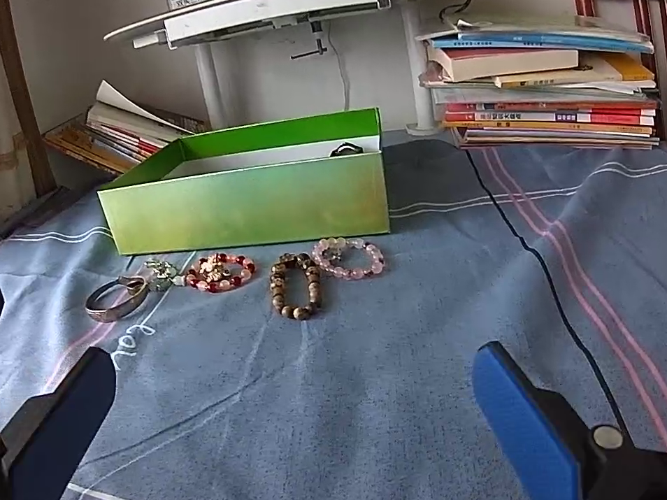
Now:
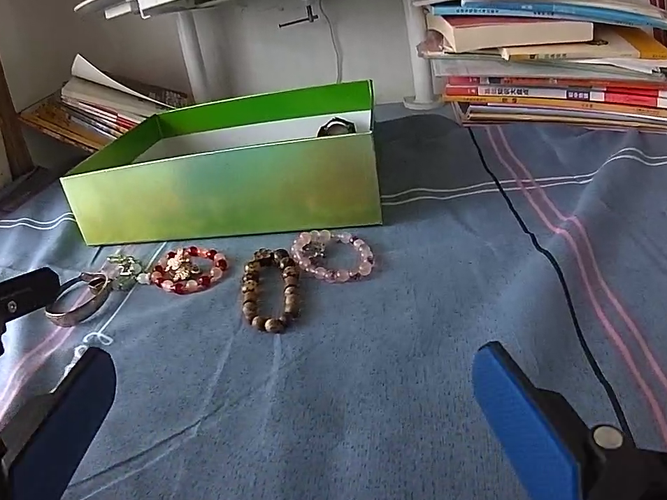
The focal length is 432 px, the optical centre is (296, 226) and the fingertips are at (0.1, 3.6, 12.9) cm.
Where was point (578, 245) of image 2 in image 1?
[561, 245]
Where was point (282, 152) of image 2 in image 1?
[300, 170]
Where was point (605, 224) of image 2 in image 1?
[586, 228]
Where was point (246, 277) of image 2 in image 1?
[274, 276]
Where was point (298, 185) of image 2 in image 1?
[316, 200]
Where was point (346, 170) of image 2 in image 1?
[358, 187]
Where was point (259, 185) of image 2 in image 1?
[280, 200]
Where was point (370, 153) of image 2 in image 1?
[380, 171]
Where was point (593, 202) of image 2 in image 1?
[576, 210]
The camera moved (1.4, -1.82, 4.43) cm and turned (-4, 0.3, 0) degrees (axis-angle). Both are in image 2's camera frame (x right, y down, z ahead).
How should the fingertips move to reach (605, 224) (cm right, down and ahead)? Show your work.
Match in image 1: (586, 228)
Lens distortion: noticeable, but triangulation still works here
Without the rotation = (586, 228) rotated by (4, -0.3, 0) degrees = (583, 198)
Parallax in y = 198 - 224 = -26 px
Pixels from centre = 198 - 226 = -28 px
Depth = (focal length × move down - pixels from centre × move ahead) / parallax = (432 × (-1.82) - (-28) × 4.43) / (-26) = (-786.24 - (-124.04)) / (-26) = -662.2 / (-26) = 25.5 cm
Right of the camera ≈ 22.4 cm
Down from the camera ≈ -0.1 cm
Offset = (right, down, depth) - fingertips = (22.4, -0.1, 25.5) - (0.1, 3.6, 12.9) = (22.3, -3.7, 12.6) cm
Between the fingers? no
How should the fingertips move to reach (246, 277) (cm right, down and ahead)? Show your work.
Match in image 1: (274, 276)
Lens distortion: small
Without the rotation = (274, 276) rotated by (4, -0.3, 0) degrees = (272, 246)
Parallax in y = 246 - 277 = -31 px
Pixels from centre = 246 - 226 = 20 px
Depth = (focal length × move down - pixels from centre × move ahead) / parallax = (432 × (-1.82) - 20 × 4.43) / (-31) = (-786.24 - 88.6) / (-31) = -874.84 / (-31) = 28.2 cm
Right of the camera = (x - centre x) × depth / focal length = (246 - 296) × 28.2 / 432 = -3.3 cm
Down from the camera = (y - centre y) × depth / focal length = (277 - 226) × 28.2 / 432 = 3.3 cm
Offset = (right, down, depth) - fingertips = (-3.3, 3.3, 28.2) - (0.1, 3.6, 12.9) = (-3.4, -0.3, 15.3) cm
Between the fingers? no
